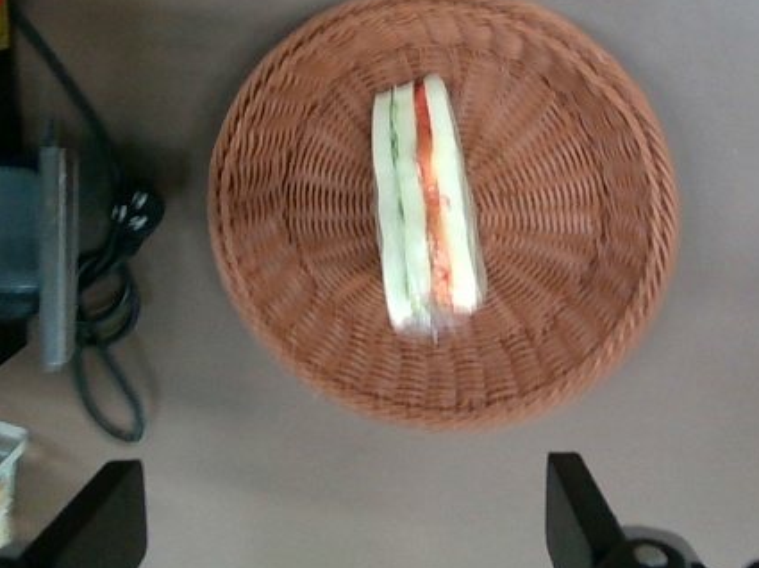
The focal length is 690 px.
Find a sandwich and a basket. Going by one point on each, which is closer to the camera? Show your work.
Sandwich: pixel (429, 204), depth ≈ 37.8 cm
Basket: pixel (583, 295), depth ≈ 46.9 cm
Comparison: 37.8 < 46.9
Closer: sandwich
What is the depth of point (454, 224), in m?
0.375
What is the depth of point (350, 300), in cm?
48.7
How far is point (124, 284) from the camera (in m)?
0.501
